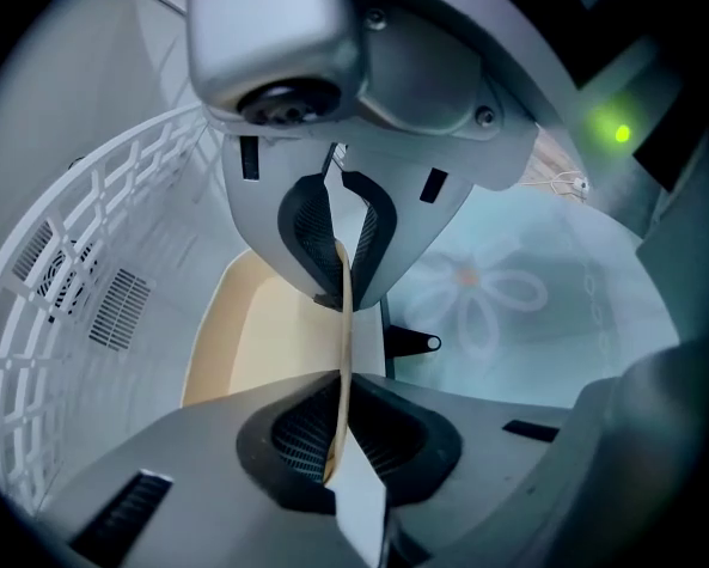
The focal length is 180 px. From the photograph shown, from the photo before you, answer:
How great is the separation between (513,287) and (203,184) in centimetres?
37.8

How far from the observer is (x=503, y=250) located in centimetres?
16.0

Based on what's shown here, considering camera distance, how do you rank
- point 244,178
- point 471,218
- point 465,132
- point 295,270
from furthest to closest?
point 471,218 → point 295,270 → point 244,178 → point 465,132

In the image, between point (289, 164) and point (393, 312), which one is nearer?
point (289, 164)

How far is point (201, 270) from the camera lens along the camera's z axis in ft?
0.67

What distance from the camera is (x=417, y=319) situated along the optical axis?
0.18 meters

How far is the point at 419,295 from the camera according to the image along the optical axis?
194 millimetres

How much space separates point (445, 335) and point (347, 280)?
11.5cm

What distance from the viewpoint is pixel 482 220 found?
18.8cm

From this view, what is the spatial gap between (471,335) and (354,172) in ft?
0.53

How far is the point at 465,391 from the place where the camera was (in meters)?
0.13

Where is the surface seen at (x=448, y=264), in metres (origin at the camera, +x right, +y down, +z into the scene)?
(0.106, -0.021, 0.191)

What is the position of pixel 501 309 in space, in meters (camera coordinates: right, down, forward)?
(0.136, 0.023, 0.141)

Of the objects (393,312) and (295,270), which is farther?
(393,312)

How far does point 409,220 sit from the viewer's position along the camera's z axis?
0.278 feet

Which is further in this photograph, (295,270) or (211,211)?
(211,211)

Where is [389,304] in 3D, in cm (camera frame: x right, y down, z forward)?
(4.1, 2.4, 20.9)

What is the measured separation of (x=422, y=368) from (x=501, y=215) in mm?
197

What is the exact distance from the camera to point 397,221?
0.09 m

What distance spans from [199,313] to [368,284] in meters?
0.23

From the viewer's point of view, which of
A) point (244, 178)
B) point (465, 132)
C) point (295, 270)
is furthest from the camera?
point (295, 270)

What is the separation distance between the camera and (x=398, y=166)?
66 millimetres

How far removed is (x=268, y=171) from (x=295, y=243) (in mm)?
39
